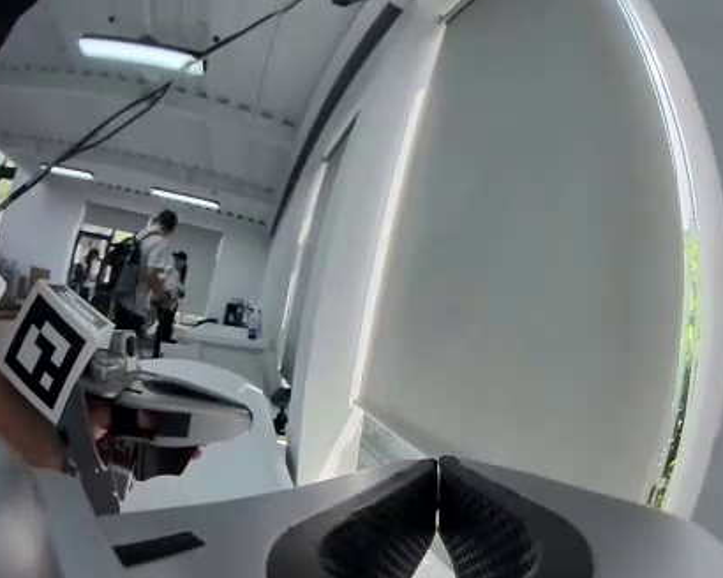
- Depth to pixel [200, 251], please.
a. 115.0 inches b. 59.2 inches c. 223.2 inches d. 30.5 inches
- c
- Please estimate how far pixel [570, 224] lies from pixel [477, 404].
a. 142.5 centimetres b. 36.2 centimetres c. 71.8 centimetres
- b
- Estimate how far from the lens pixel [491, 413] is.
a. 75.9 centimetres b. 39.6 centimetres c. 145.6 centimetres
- b
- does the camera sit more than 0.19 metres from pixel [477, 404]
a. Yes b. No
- a
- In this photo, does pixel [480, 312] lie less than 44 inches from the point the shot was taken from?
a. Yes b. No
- a
